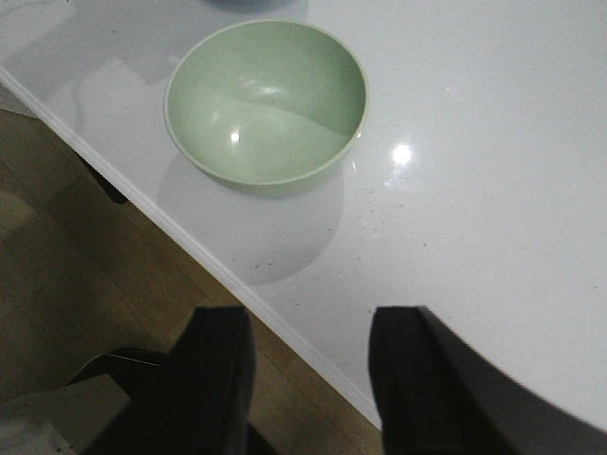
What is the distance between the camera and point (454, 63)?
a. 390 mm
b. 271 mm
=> a
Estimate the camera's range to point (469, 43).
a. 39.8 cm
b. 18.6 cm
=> a
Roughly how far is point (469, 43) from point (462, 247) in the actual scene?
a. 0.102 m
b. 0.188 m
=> b
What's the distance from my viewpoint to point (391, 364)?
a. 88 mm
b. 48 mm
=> a
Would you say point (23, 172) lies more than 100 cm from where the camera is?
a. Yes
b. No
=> a
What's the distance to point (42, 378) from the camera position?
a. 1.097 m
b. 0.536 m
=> a
